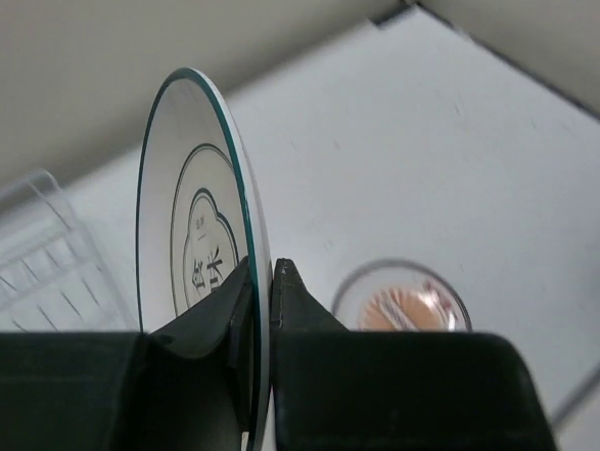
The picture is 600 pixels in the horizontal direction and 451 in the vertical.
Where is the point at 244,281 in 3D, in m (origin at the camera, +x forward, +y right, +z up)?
(0.115, -0.016, -0.016)

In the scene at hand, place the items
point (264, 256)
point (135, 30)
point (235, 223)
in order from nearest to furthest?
point (264, 256)
point (235, 223)
point (135, 30)

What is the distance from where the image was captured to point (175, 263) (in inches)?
9.80

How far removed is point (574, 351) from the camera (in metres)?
0.53

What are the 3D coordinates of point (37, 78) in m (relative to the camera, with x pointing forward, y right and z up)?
(0.540, -0.369, 0.207)

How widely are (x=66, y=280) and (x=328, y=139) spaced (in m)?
0.47

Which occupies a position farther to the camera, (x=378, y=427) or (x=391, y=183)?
(x=391, y=183)

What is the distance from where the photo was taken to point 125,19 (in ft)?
1.84

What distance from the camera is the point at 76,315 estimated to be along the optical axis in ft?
1.81

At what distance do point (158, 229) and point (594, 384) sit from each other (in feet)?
1.81

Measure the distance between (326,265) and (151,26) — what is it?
446 millimetres

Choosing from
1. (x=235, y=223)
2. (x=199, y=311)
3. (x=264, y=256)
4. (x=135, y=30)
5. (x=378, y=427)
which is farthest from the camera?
(x=135, y=30)

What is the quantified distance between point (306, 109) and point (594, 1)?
1.670ft

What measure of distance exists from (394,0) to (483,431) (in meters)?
1.04

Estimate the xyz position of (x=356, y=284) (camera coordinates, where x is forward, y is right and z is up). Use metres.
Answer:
(0.568, 0.078, -0.083)

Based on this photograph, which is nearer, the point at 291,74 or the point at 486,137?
the point at 486,137

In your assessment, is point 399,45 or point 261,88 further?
point 399,45

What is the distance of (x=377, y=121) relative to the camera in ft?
2.34

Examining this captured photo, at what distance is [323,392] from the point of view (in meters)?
0.03

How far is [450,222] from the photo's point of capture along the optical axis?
61.5 cm

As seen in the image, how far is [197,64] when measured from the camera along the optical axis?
0.69 meters

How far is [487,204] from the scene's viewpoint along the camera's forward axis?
62.9 centimetres

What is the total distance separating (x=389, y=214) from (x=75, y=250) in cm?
48.8
